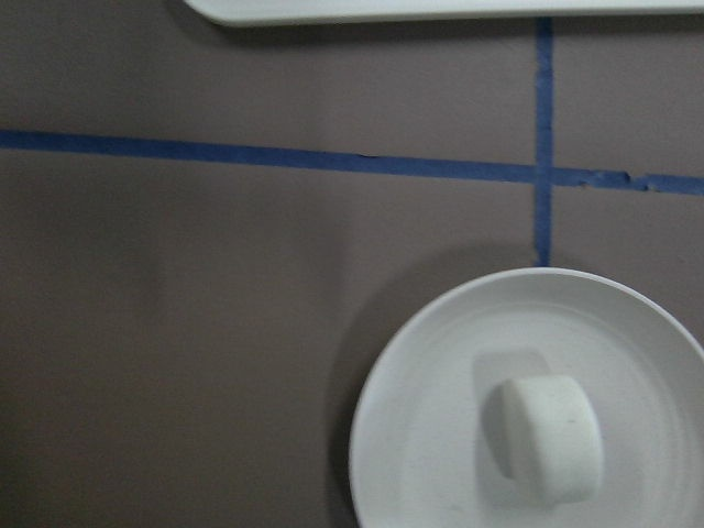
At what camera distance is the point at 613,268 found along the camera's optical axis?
0.274 m

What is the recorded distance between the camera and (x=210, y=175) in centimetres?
26.7

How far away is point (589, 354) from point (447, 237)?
0.096m

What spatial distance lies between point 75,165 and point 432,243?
190 mm

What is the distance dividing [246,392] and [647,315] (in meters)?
0.205

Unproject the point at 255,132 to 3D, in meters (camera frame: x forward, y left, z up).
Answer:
(0.268, 0.051, 0.070)

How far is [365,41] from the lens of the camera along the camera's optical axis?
10.71 inches

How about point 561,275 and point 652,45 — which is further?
point 652,45

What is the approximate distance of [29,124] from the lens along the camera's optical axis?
0.867 ft

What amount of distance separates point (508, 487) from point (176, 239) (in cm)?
21.4

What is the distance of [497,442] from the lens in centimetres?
26.4

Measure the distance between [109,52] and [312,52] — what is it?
106mm

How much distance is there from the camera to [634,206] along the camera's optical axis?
275 millimetres

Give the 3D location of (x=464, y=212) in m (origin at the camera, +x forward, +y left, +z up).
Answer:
(0.272, -0.060, 0.029)

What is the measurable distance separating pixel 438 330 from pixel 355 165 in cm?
9.6

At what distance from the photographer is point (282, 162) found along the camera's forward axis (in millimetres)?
268

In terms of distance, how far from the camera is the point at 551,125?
27.5cm

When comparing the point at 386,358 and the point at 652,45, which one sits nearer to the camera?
the point at 386,358

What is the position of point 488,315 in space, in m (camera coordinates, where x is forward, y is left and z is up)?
(0.266, -0.071, -0.025)

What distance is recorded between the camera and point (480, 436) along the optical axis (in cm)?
26.5
